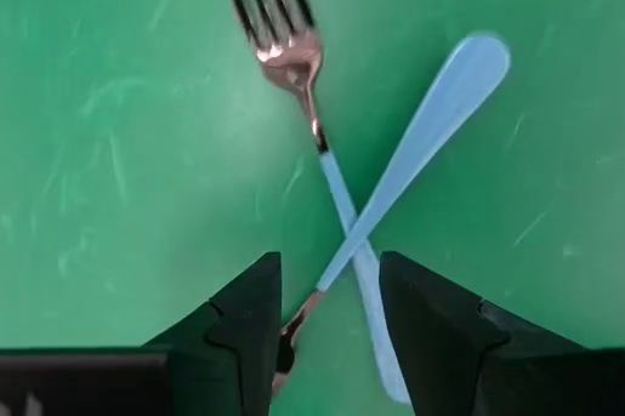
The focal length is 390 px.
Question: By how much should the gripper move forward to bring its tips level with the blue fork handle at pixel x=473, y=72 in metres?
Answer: Still 0.032 meters.

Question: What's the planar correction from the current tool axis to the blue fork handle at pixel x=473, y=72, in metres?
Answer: Go 0.046 meters to the right and 0.052 meters up.

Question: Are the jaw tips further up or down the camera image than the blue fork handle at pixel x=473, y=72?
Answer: In the camera image, the jaw tips appear further down.

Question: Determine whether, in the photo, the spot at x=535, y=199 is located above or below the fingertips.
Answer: In the photo, the spot at x=535, y=199 is above the fingertips.

